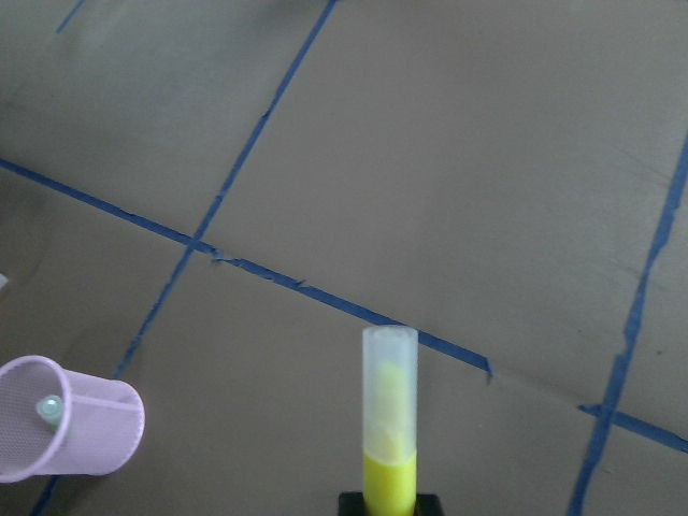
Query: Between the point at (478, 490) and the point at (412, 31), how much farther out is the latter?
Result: 183 millimetres.
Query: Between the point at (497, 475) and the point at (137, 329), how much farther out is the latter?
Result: 123 millimetres.
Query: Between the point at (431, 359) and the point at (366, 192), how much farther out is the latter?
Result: 76 millimetres.
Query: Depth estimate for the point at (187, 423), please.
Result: 434 millimetres.
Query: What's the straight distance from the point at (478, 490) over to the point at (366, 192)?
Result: 271 millimetres.
